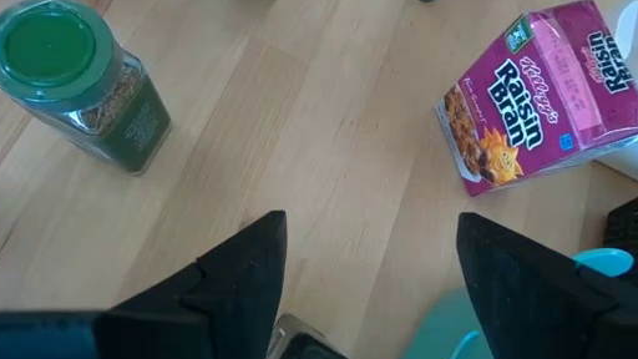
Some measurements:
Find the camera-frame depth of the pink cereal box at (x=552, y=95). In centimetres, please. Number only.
17.8
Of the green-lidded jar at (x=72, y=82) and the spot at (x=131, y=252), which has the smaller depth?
green-lidded jar at (x=72, y=82)
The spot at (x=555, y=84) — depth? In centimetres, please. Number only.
17.6
